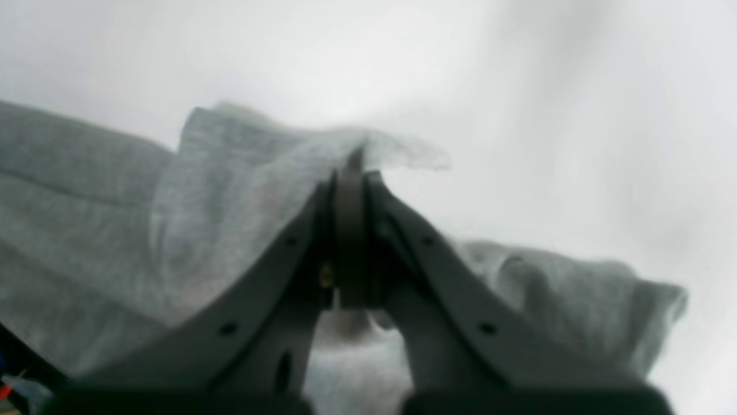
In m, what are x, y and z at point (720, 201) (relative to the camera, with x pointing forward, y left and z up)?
(0.144, -0.151, 0.003)

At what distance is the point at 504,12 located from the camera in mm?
164

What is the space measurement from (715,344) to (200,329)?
0.665ft

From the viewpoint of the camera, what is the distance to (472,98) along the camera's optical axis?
0.168m

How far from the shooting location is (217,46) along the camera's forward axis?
7.99 inches

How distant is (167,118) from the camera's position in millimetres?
210

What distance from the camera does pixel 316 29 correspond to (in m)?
0.187

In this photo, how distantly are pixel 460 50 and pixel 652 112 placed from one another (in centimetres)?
8.9

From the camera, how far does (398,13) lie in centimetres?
17.6

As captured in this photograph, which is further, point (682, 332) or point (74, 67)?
point (74, 67)

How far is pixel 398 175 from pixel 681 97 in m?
0.128

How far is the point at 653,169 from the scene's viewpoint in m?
0.150

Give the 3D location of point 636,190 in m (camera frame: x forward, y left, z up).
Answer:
(0.151, -0.120, 0.008)

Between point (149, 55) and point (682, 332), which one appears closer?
point (682, 332)

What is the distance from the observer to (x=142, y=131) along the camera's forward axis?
0.694ft

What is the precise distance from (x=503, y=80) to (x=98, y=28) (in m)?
0.269

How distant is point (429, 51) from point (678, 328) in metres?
0.171

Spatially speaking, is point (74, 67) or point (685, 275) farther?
point (74, 67)

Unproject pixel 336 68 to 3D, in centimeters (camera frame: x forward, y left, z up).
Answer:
(18.5, 1.8, 7.7)

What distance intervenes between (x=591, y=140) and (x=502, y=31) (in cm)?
6.7

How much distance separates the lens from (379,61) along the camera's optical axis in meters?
0.179
